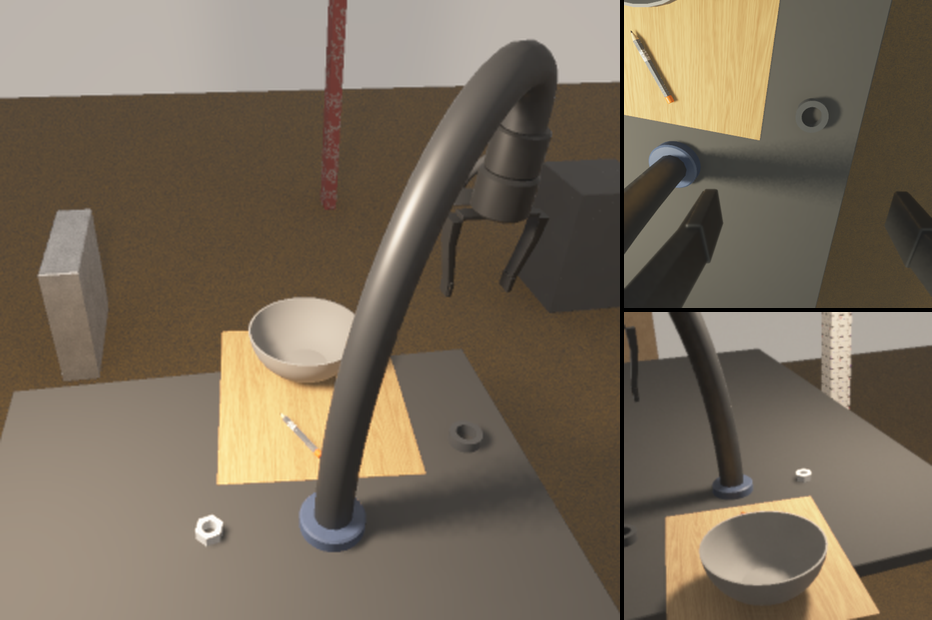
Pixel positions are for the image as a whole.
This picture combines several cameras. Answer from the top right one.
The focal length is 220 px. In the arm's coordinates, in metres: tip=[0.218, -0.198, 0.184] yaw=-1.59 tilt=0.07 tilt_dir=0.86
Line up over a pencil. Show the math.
Pencil: at (652, 68)
Spot straight below the gripper: (800, 98)
Gap right in the picture: about -0.229 m
Gap up in the picture: about 0.045 m
Picture right, in the arm's axes = (cos(yaw), sin(yaw)) = (cos(-1.59), sin(-1.59)) = (-0.019, -1.000)
Picture up, in the arm's axes = (-sin(yaw), cos(yaw)) = (1.000, -0.019)
Move = gap right * picture right + gap up * picture up = -0.229 * (-0.019, -1.000) + 0.045 * (1.000, -0.019) = (0.049, 0.228) m
Target = tip + move = (0.218, -0.198) + (0.049, 0.228) = (0.267, 0.030) m
Distance to move = sqrt(0.049^2 + 0.228^2) = 0.233 m
Lined up already (within 0.02 m)? 0.233 >= 0.02, so no
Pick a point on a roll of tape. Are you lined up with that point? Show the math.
Roll of tape: at (816, 124)
Spot straight below the gripper: (800, 98)
Gap right in the picture: about 0.028 m
Gap up in the picture: about -0.038 m
Picture right, in the arm's axes = (cos(yaw), sin(yaw)) = (cos(-1.59), sin(-1.59)) = (-0.019, -1.000)
Picture up, in the arm's axes = (-sin(yaw), cos(yaw)) = (1.000, -0.019)
Move = gap right * picture right + gap up * picture up = 0.028 * (-0.019, -1.000) + (-0.038) * (1.000, -0.019) = (-0.039, -0.027) m
Target = tip + move = (0.218, -0.198) + (-0.039, -0.027) = (0.179, -0.225) m
Distance to move = sqrt((-0.039)^2 + (-0.027)^2) = 0.047 m
Lined up (within 0.02 m)? 0.047 >= 0.02, so no
